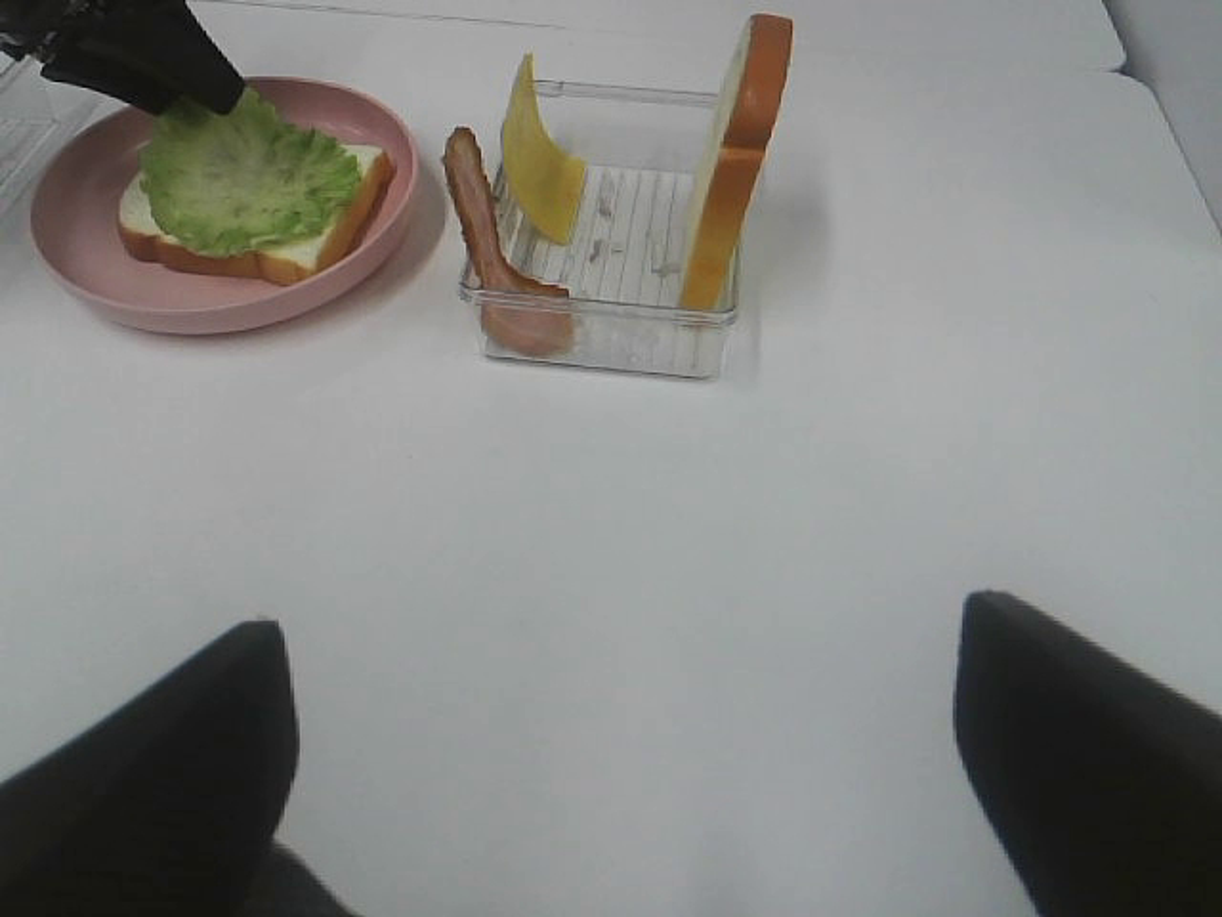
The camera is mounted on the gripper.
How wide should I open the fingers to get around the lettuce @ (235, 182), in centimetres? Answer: 9.7cm
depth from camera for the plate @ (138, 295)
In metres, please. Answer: 0.502m
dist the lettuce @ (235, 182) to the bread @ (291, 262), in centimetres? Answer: 6.8cm
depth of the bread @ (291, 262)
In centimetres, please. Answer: 49.4cm
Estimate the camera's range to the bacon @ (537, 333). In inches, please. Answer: 18.3in
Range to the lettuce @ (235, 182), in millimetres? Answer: 522mm
